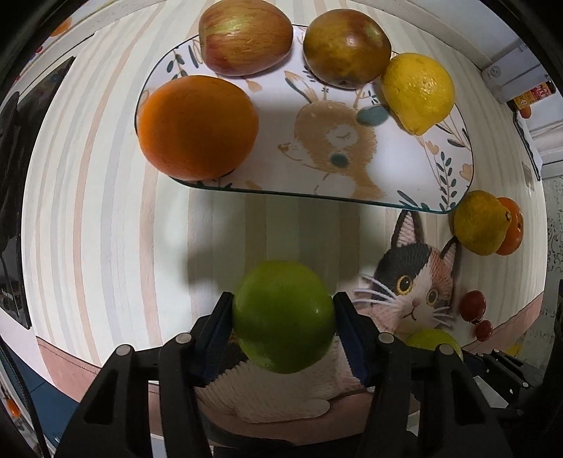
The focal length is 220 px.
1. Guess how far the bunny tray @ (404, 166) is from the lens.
5.6 inches.
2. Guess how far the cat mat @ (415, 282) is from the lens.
6.0 inches.
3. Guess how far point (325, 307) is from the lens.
3.9 inches.
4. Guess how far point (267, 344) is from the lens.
3.5 inches.
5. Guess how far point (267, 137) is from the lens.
5.2 inches.
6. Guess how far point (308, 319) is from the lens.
3.6 inches.
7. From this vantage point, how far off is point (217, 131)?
3.2 inches.
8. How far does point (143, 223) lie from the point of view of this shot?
5.1 inches.
